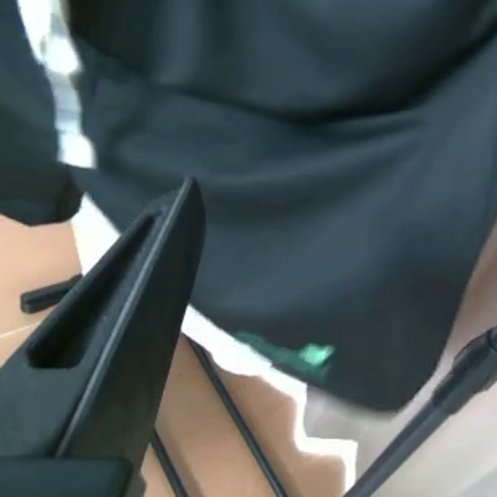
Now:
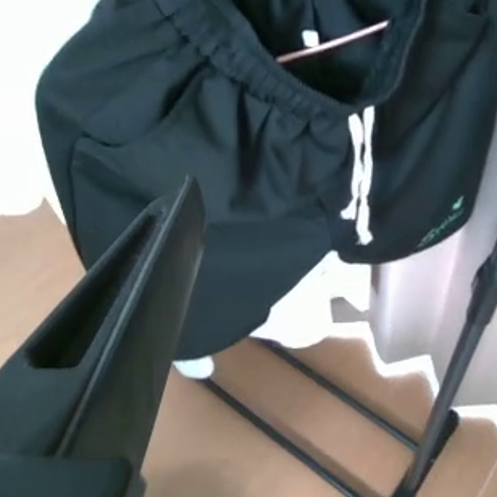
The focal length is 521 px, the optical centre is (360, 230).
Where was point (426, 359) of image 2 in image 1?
[353, 446]
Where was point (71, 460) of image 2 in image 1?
on the gripper
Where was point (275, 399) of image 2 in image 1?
[180, 418]
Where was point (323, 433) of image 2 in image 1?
[213, 478]
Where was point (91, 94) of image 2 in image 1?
out of view
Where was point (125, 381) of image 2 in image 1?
on the gripper
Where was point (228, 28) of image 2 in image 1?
out of view
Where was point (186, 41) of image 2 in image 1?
out of view
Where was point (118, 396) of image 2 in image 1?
on the gripper
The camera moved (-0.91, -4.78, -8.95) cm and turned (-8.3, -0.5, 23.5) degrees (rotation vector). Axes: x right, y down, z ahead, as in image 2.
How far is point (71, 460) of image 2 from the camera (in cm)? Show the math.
Same point in image 1: it moves with the camera, so can't triangulate
Estimated depth ≈ 7.2 cm
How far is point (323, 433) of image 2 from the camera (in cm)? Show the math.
Same point in image 1: (213, 478)
Lens distortion: small
Corrected for the turn = (213, 478) rotated by (8.3, 0.5, -23.5) degrees = (316, 426)
Shift in x = 316 - 323 = -7 px, too small to triangulate
Estimated depth ≈ 119.9 cm
